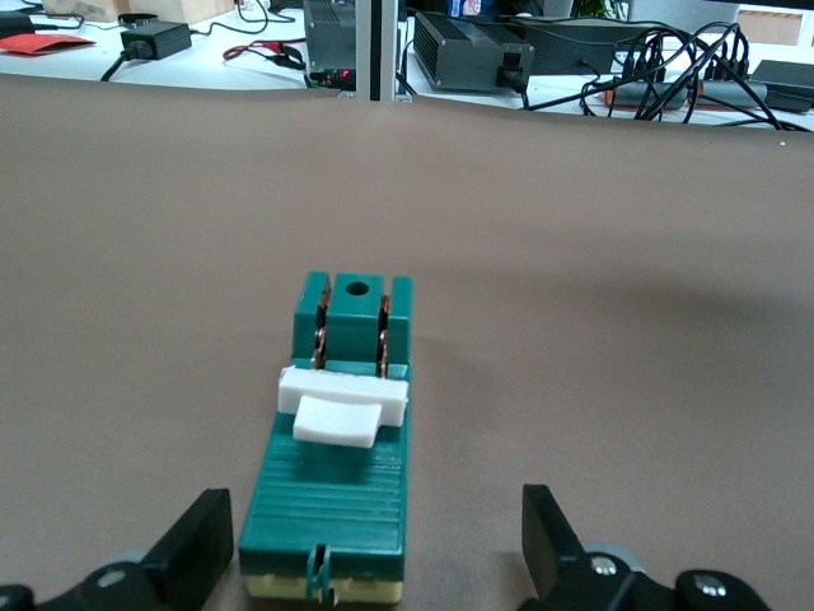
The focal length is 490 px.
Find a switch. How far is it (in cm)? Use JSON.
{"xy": [336, 446], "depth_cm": 14.2}
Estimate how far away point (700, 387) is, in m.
0.217
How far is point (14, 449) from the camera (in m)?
0.172
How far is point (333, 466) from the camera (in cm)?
13.7
